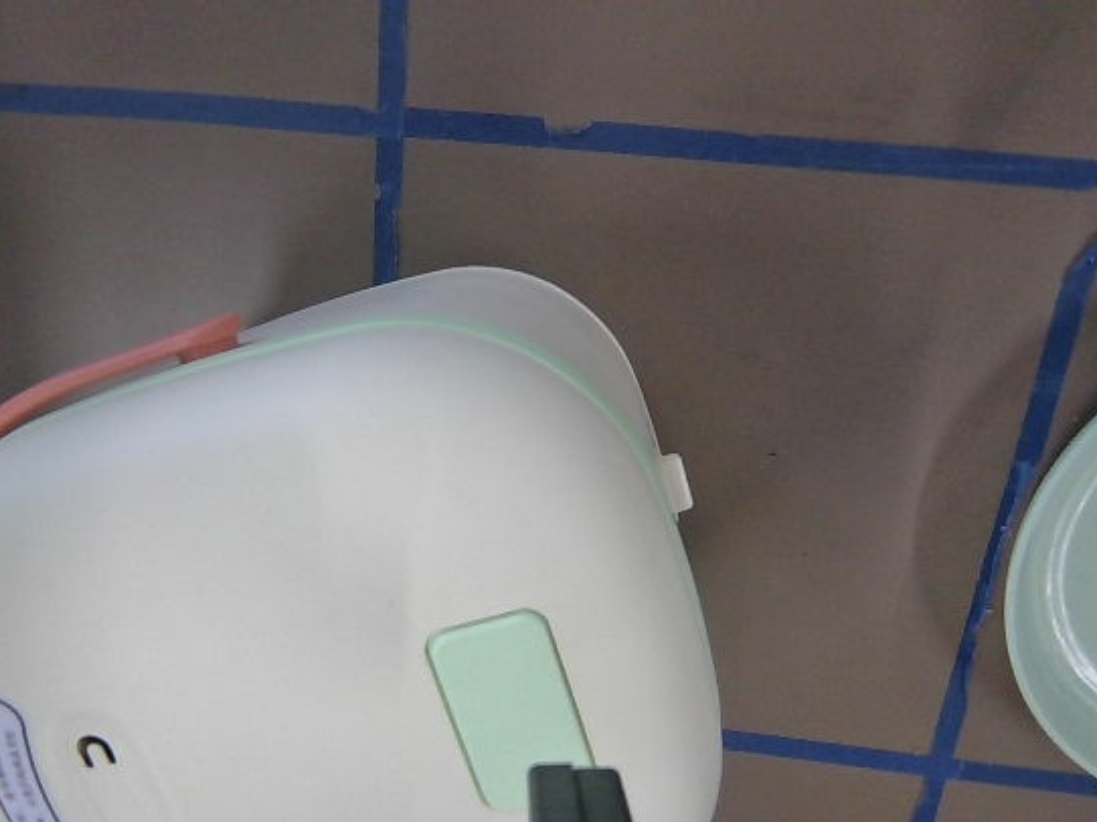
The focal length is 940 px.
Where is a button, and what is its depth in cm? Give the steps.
Position in the image: (509, 711)
Endpoints: (454, 731), (570, 690)
Apparent size = sqrt((570 - 454)**2 + (731 - 690)**2) = 123 px
Physical size ~ 2.6 cm
Depth = focal length * physical size / apparent size = 940 * 2.6 / 123 = 19.9 cm
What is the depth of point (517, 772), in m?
0.195
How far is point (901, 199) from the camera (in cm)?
31.9
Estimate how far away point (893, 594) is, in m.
0.368
